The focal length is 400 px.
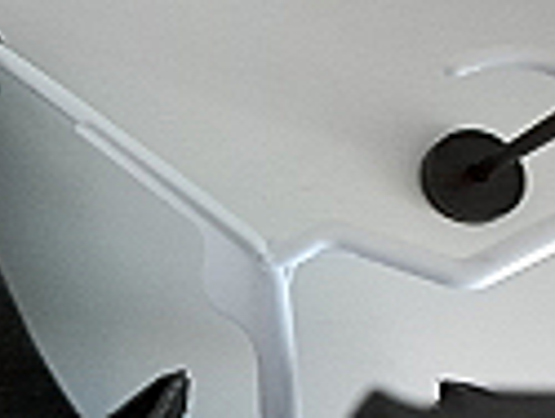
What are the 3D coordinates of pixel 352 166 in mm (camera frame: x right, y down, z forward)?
(30, -17, 164)

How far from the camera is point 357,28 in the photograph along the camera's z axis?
17.7 cm

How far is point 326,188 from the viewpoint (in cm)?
16.2

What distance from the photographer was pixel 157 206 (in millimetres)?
161

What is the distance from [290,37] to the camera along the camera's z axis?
0.18 metres

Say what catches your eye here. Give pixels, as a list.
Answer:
- white hanger [259,277]

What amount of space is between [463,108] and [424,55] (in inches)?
1.11

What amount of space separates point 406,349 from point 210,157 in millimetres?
106

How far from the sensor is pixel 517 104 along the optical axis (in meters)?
0.17

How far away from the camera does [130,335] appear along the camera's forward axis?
0.15 metres

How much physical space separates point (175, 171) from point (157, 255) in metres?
0.04

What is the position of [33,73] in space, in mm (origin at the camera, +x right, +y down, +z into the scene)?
(-107, -60, 167)

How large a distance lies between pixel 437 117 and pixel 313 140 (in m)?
0.05

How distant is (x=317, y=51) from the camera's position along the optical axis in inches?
6.88

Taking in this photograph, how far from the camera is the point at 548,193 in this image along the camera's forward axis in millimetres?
165
